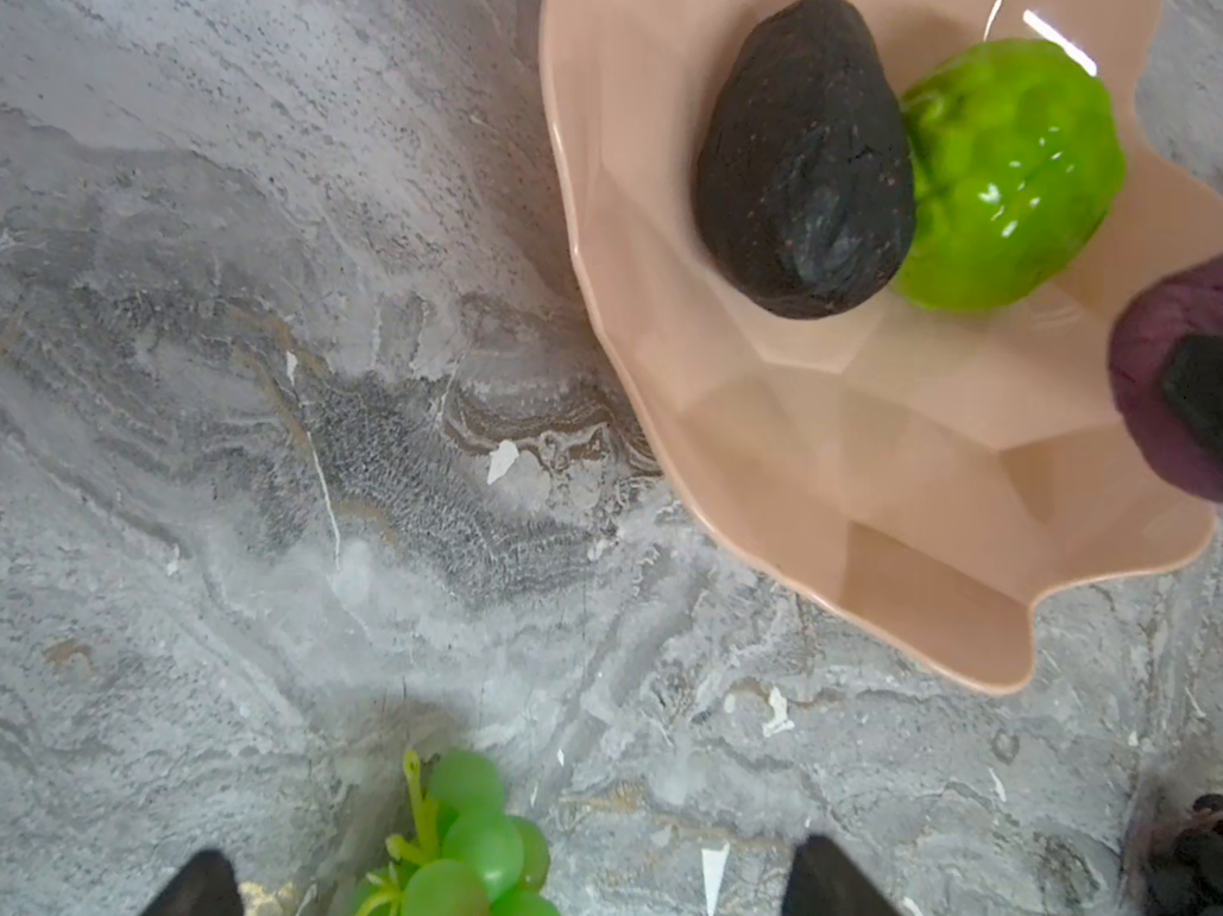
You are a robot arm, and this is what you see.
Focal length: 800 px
If the image were rotated 90 degrees clockwise, would the dark avocado be above or below the bumpy lime-green ball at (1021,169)? Above
To wedge a folded napkin into the gap between the bumpy lime-green ball and the dark avocado, which side of the dark avocado should it go against, from the camera's view: left or right? Right
The fruit bowl at (902,452) sits toward which compass direction, east or west, if this photo was taken with the camera level and looking north? East
